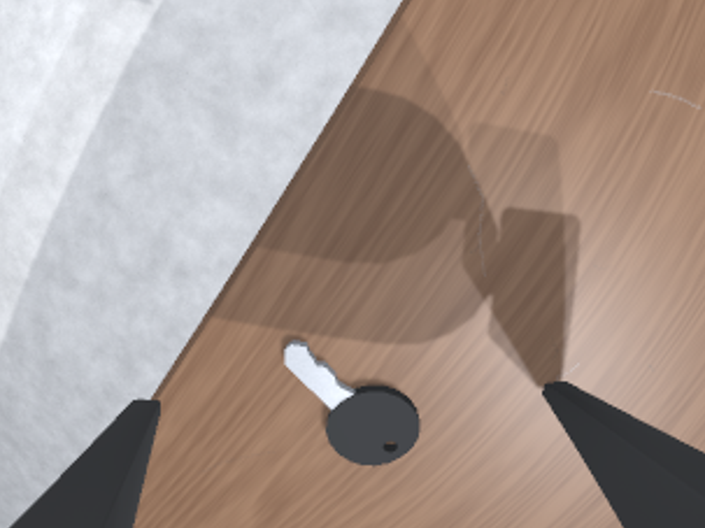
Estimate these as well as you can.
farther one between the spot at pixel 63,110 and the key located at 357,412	The spot at pixel 63,110.
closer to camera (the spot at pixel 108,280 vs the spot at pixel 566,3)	The spot at pixel 566,3.
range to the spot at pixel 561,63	11 cm.
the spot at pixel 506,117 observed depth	11 cm.
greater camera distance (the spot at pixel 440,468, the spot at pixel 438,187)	The spot at pixel 440,468.
